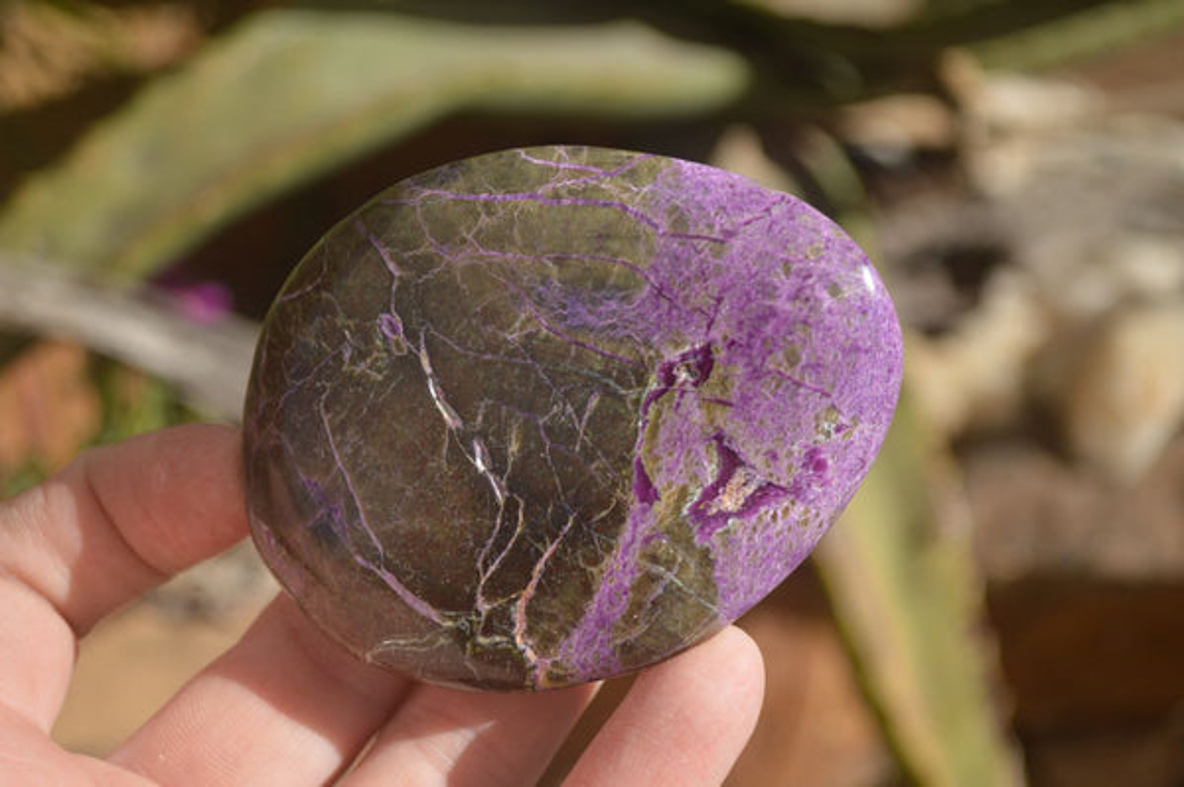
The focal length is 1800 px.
The stichtite and serpentine stone seen at (559,413): how wide? No need to be exact. Tell me briefly. -> 0.06 meters wide.
